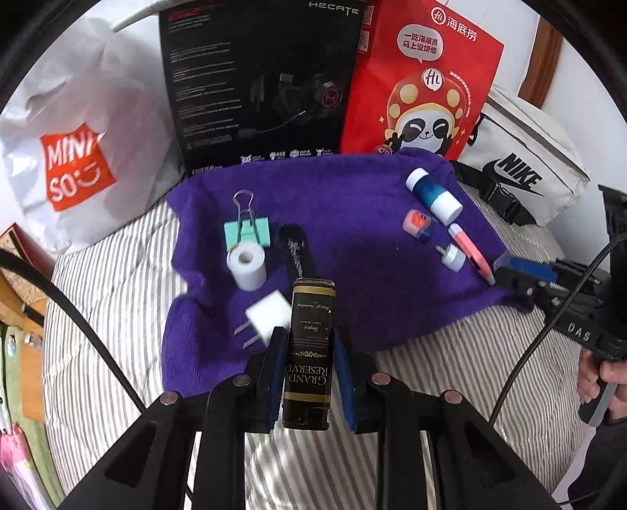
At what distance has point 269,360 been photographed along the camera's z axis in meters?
0.091

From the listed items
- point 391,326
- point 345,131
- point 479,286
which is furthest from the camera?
point 345,131

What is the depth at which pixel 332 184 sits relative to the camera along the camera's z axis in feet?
0.893

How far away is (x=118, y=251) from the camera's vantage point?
214mm

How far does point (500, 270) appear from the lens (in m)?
0.162

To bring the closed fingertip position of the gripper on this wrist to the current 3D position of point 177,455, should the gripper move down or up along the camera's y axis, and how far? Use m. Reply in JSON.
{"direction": "down", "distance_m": 0.020}

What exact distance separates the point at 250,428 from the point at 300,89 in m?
0.296

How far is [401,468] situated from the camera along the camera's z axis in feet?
0.134

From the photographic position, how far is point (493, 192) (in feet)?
0.983

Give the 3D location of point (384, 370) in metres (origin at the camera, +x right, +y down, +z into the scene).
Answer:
(0.061, 0.080, 0.177)

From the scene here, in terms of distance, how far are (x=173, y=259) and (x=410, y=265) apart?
8.63 inches

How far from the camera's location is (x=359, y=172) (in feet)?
0.898

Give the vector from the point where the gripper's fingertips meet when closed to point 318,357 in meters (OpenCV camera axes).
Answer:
(0.005, 0.007, -0.018)

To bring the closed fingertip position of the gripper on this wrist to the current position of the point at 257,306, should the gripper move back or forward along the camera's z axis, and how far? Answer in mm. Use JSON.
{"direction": "forward", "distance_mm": 36}

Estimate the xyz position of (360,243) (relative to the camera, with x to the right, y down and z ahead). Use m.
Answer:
(0.051, -0.028, 0.237)

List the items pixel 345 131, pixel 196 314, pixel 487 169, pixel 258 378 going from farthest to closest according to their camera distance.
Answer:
1. pixel 487 169
2. pixel 345 131
3. pixel 196 314
4. pixel 258 378

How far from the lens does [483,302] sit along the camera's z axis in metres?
0.184

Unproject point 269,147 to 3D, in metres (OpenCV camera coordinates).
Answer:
(-0.050, -0.156, 0.270)

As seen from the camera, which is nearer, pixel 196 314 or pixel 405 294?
pixel 196 314

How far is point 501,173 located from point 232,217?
44.9 cm

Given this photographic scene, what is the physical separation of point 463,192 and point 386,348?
237mm

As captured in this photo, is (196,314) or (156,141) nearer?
(196,314)

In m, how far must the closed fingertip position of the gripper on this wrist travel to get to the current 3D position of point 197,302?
0.085

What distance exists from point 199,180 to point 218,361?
186 mm

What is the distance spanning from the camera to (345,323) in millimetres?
193

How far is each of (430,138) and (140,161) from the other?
1.258ft

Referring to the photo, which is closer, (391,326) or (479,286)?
(391,326)
